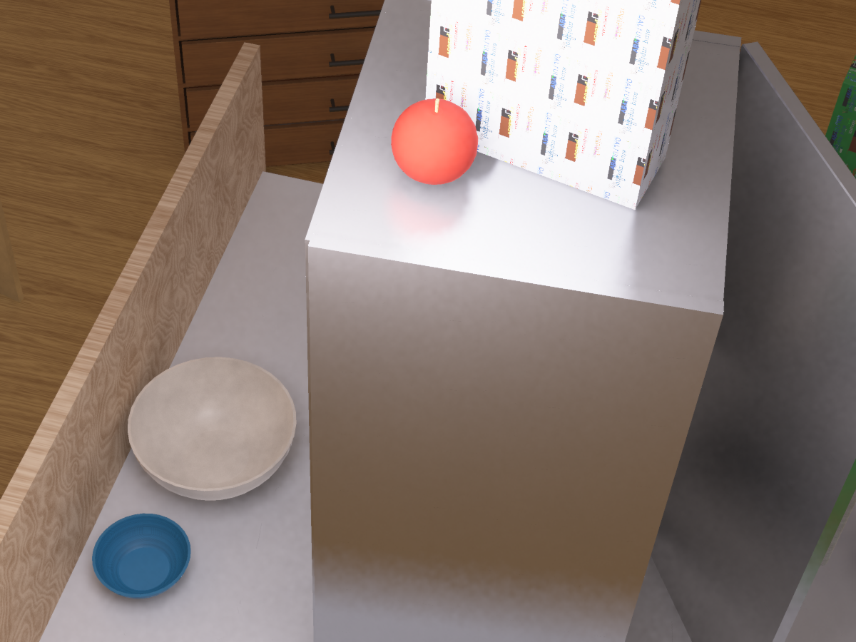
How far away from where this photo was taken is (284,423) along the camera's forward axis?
1.636 m

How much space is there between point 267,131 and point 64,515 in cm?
181.2

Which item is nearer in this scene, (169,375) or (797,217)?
(797,217)

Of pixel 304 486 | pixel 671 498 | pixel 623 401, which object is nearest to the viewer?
pixel 623 401

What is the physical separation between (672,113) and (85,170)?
2.417 m

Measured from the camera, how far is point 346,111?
10.461 ft

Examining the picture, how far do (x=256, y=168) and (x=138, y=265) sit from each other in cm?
39.4

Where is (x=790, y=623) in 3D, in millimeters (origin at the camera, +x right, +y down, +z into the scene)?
(323, 269, 1311)

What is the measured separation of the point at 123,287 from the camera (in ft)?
5.058

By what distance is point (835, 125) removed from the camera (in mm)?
1489

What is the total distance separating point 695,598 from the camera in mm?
1490

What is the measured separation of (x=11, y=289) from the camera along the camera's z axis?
2.965m

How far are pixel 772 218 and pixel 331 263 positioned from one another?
0.381 m

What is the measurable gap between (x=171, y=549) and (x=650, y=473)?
0.638m

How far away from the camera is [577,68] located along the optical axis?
38.13 inches

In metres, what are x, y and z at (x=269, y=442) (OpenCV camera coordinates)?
(-0.176, 0.136, 1.647)

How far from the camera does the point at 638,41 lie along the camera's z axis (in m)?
0.931

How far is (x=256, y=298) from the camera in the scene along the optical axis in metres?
1.809

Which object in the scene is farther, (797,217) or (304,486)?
(304,486)

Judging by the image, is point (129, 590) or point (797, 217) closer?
point (797, 217)

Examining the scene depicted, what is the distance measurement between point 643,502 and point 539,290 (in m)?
0.242

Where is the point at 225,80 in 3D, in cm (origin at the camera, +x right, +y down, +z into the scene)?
(-24.2, -28.7, 176.7)

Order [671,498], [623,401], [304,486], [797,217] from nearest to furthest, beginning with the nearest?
[623,401] → [797,217] → [671,498] → [304,486]
